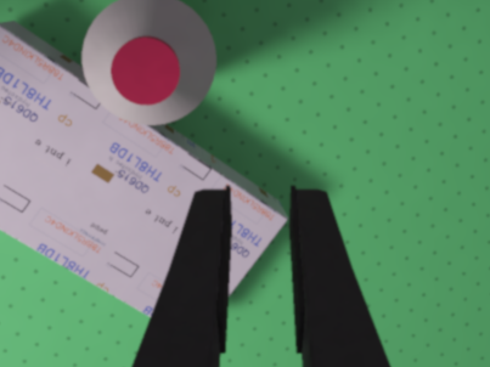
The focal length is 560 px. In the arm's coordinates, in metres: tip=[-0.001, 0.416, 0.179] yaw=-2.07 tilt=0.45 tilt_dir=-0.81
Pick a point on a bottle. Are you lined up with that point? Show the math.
Bottle: at (148, 58)
Where the gripper would land: (203, 65)
Gap right in the picture ≈ -0.025 m
Gap up in the picture ≈ 0.008 m
Picture right, in the arm's axes = (cos(yaw), sin(yaw)) = (cos(-2.07), sin(-2.07)) = (-0.479, -0.878)
Picture up, in the arm's axes = (-sin(yaw), cos(yaw)) = (0.878, -0.479)
Move = gap right × picture right + gap up × picture up = -0.025 × (-0.479, -0.878) + 0.008 × (0.878, -0.479) = (0.019, 0.018) m
Target = tip + move = (-0.001, 0.416) + (0.019, 0.018) = (0.018, 0.434) m
Length of the move = √(0.019² + 0.018²) = 0.026 m
Lined up (within 0.02 m)? 0.026 ≥ 0.02, so no
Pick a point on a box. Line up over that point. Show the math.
Box: at (77, 170)
Where the gripper would land: (203, 65)
Gap right in the picture ≈ -0.080 m
Gap up in the picture ≈ -0.077 m
Picture right, in the arm's axes = (cos(yaw), sin(yaw)) = (cos(-2.07), sin(-2.07)) = (-0.479, -0.878)
Picture up, in the arm's axes = (-sin(yaw), cos(yaw)) = (0.878, -0.479)
Move = gap right × picture right + gap up × picture up = -0.080 × (-0.479, -0.878) + (-0.077) × (0.878, -0.479) = (-0.029, 0.107) m
Target = tip + move = (-0.001, 0.416) + (-0.029, 0.107) = (-0.030, 0.523) m
Length of the move = √((-0.029)² + 0.107²) = 0.111 m
Lined up before moving (within 0.02 m)? 0.111 ≥ 0.02, so no
